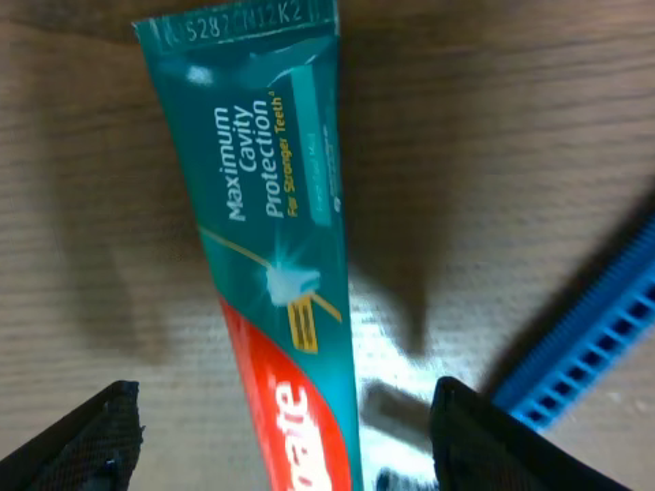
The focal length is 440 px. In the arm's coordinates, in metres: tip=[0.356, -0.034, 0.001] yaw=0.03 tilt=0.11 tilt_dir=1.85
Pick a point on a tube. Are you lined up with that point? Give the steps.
Tube: at (272, 246)
Going straight down, the gripper lands at: (270, 402)
Offset right in the picture: about 0.001 m
Offset up in the picture: about 0.036 m
Picture right, in the arm's axes = (cos(yaw), sin(yaw)) = (cos(0.03), sin(0.03)) = (1.000, 0.030)
Picture up, in the arm's axes = (-sin(yaw), cos(yaw)) = (-0.030, 1.000)
Move = offset right * picture right + offset up * picture up = 0.001 * (1.000, 0.030) + 0.036 * (-0.030, 1.000) = (0.000, 0.036) m
New position = tip + move = (0.356, -0.034) + (0.000, 0.036) = (0.356, 0.002) m
Distance to move = sqrt(0.000^2 + 0.036^2) = 0.036 m
Lined up (within 0.02 m)? 0.036 >= 0.02, so no
